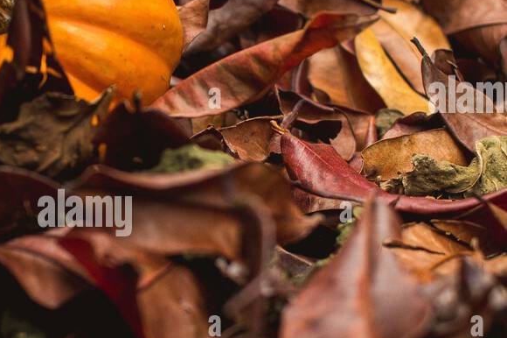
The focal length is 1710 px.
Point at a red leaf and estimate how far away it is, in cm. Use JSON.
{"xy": [351, 184], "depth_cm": 48.0}
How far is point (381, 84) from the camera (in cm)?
55.6
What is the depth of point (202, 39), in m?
0.536
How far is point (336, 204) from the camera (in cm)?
47.1
